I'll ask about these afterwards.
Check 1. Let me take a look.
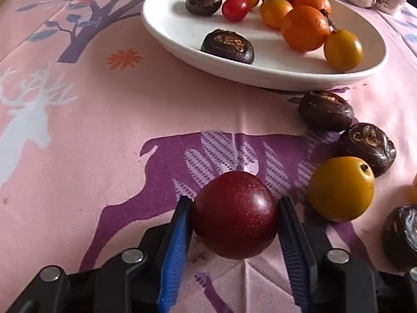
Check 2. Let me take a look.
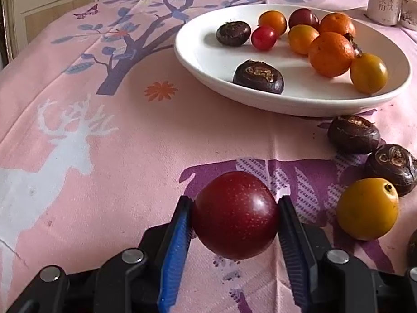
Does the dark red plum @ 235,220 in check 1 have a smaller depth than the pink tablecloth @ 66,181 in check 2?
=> yes
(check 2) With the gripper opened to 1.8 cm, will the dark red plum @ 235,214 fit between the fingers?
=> no
